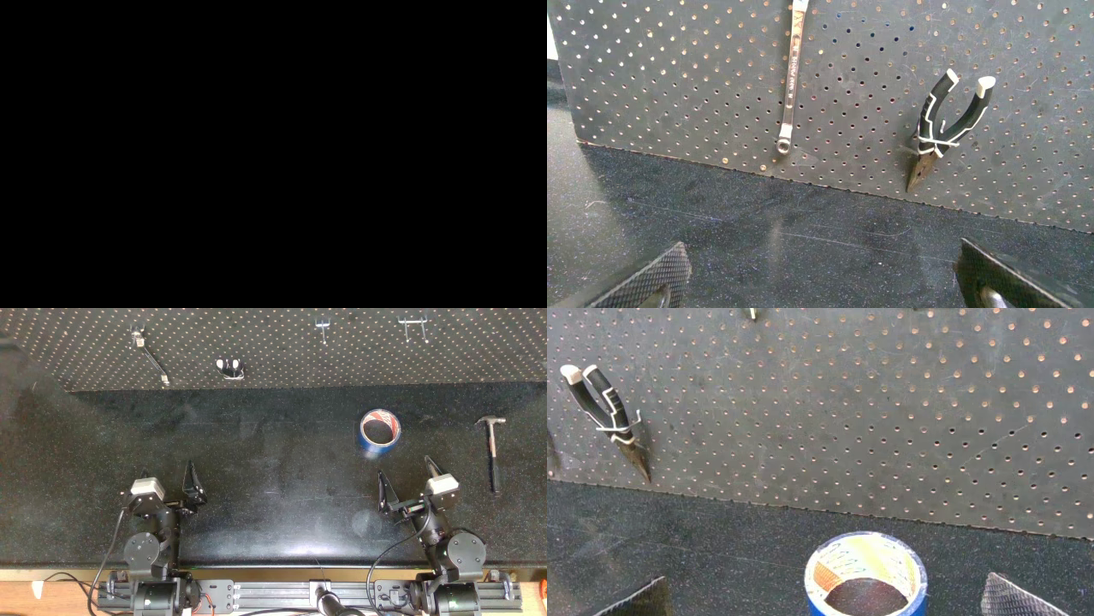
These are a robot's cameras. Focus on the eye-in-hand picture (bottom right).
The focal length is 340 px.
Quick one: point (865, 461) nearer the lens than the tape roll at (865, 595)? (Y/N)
N

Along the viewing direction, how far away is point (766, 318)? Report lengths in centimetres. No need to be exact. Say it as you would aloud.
thirty-four centimetres

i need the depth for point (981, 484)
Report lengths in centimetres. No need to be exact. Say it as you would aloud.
thirty-three centimetres

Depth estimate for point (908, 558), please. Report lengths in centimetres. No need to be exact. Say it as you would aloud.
twenty-six centimetres

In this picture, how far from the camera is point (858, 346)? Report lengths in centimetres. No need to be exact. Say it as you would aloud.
thirty-two centimetres

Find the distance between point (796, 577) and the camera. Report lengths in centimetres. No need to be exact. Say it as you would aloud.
thirty-two centimetres

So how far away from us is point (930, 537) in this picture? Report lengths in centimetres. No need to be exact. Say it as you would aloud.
thirty-five centimetres

